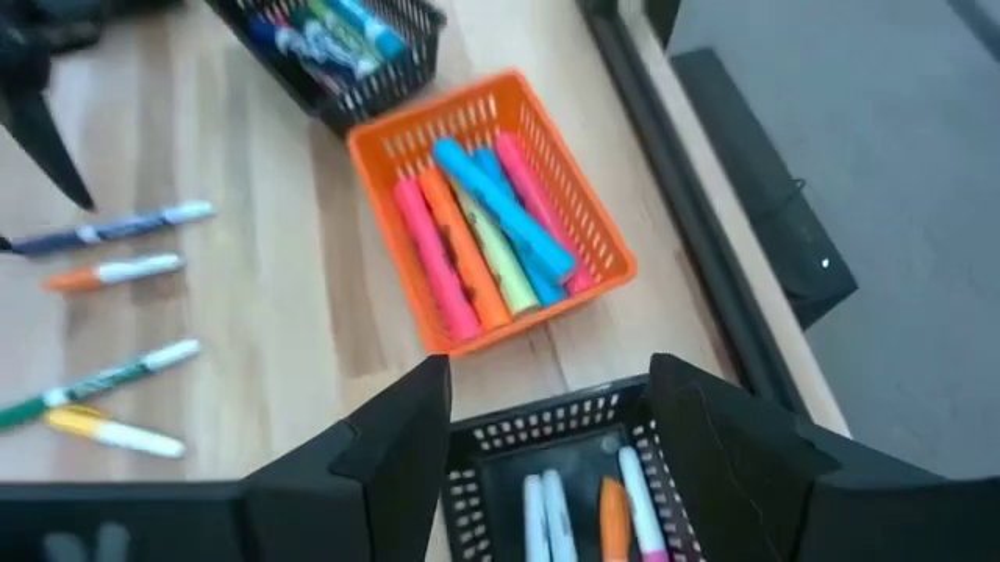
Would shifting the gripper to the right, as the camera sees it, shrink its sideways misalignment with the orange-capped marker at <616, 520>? yes
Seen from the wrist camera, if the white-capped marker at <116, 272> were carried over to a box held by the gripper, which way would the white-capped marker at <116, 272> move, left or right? right
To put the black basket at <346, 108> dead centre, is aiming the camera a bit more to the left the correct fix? yes
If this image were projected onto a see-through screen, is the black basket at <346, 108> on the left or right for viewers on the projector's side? left
